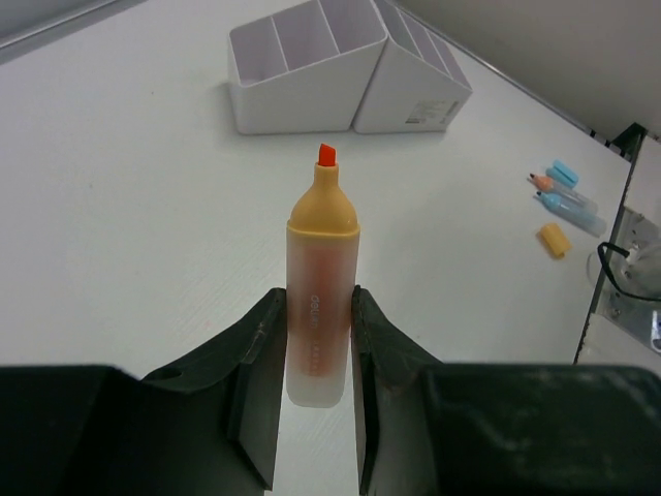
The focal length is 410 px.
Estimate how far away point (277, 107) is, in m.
0.444
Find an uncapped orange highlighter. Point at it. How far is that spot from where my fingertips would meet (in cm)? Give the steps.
Where the fingertips would meet: pixel (317, 297), depth: about 14.9 cm
Uncapped orange highlighter: pixel (322, 300), depth: about 13.5 cm
Ahead = object depth - fingertip depth = 13.5 - 14.9 = -1.4 cm
Right of the fingertips: about 0.2 cm
Down from the fingertips: about -0.1 cm
Straight-line distance = sqrt(ahead^2 + right^2 + down^2) = sqrt((-1.4)^2 + 0.2^2 + (-0.1)^2) = 1.4 cm
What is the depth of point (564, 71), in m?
0.690
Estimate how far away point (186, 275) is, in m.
0.376
